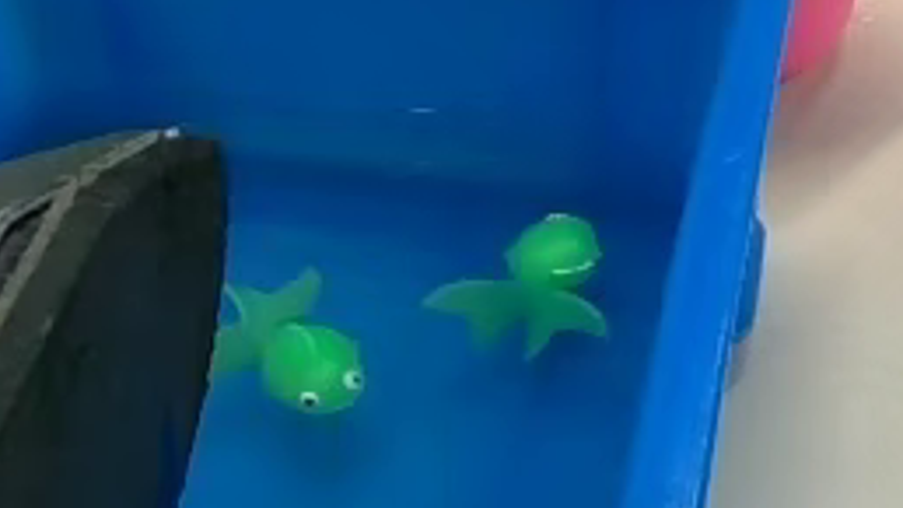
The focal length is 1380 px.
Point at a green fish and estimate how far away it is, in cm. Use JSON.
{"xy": [554, 254], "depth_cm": 28.0}
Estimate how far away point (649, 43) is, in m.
0.283
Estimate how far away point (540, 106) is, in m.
0.296
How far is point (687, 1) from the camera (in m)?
0.277
